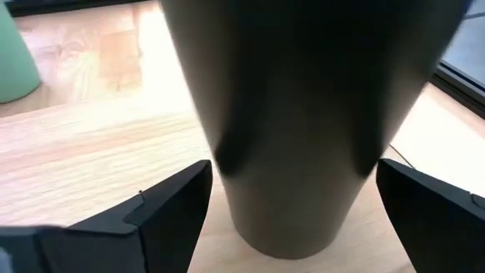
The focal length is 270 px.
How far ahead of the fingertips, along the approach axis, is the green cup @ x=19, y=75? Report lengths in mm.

175 mm

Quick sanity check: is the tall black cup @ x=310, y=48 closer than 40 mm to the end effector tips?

no

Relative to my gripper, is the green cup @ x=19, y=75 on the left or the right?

left

